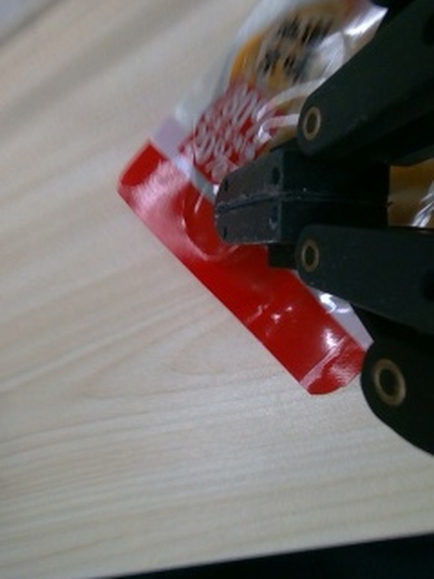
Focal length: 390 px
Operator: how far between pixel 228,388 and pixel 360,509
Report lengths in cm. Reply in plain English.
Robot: Close to 5.3 centimeters.
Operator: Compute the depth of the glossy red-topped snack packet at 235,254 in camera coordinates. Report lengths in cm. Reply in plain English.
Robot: 10.4 centimeters from the camera.
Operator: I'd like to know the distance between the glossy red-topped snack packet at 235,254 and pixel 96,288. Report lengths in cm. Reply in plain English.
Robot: Somewhere around 6.5 centimeters.
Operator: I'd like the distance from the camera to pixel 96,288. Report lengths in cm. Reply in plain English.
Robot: Looks like 14.5 centimeters.
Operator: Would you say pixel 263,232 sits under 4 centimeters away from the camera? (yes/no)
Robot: no
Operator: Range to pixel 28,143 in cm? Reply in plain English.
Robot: Around 14.6 centimeters.
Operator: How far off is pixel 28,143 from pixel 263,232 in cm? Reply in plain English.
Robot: My estimate is 11.5 centimeters.
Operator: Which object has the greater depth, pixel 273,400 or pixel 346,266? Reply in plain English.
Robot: That would be pixel 273,400.
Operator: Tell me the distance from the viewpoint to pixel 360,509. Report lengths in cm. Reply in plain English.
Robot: It's 12.5 centimeters away.
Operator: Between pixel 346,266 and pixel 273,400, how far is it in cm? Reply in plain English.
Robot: roughly 7.9 centimeters
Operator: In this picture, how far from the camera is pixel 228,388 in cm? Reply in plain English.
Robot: Somewhere near 13.4 centimeters.
